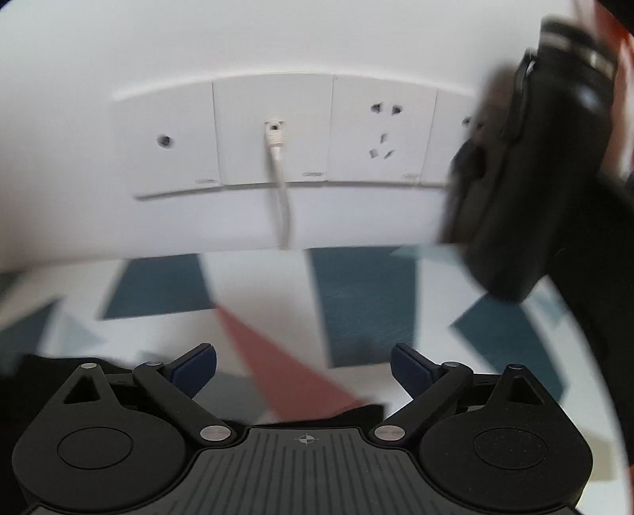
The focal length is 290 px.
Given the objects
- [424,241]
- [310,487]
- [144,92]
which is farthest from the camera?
[424,241]

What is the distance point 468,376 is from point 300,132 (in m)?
0.202

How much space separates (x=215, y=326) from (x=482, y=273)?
0.237 metres

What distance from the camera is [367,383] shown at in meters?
0.183

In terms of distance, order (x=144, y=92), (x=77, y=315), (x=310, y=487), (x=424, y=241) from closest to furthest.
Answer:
(x=310, y=487) → (x=144, y=92) → (x=77, y=315) → (x=424, y=241)

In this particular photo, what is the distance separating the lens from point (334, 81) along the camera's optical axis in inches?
7.28

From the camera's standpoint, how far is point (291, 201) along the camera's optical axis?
256mm

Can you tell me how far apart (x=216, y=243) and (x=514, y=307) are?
298 millimetres

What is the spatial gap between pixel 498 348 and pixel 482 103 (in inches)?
8.38

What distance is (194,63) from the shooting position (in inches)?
6.51

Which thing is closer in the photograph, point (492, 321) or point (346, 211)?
point (492, 321)

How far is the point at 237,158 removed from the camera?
0.223 m

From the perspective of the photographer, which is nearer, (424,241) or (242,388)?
(242,388)

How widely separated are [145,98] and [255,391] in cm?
23.0

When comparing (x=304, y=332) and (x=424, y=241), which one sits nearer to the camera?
(x=304, y=332)

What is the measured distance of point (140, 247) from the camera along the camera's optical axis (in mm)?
274

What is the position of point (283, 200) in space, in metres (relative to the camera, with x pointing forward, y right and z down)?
(0.246, -0.015, -0.061)

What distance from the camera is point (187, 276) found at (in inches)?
9.92

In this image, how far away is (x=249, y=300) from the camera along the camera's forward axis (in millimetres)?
234

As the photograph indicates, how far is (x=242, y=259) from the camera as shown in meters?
0.269

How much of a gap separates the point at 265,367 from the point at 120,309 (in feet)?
0.461

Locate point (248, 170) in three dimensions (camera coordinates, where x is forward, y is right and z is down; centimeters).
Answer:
(23.1, -4.4, -8.4)

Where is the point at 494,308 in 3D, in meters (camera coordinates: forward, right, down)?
(0.226, 0.176, 0.033)
